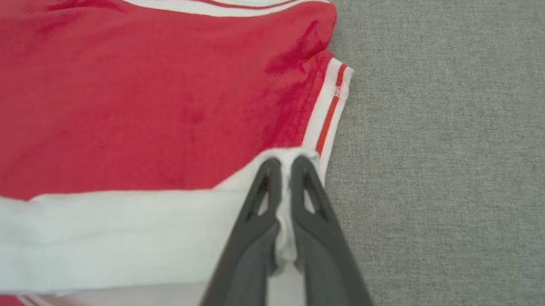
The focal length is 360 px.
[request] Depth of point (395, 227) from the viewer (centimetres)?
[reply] 17 centimetres.
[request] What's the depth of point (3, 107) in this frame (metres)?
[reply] 0.20 metres.
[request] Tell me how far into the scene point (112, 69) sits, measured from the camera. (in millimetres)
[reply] 205 millimetres.
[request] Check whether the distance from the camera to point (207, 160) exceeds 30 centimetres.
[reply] No.
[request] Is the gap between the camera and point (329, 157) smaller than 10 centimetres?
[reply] No.
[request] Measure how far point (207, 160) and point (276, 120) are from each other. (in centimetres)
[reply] 4 centimetres.
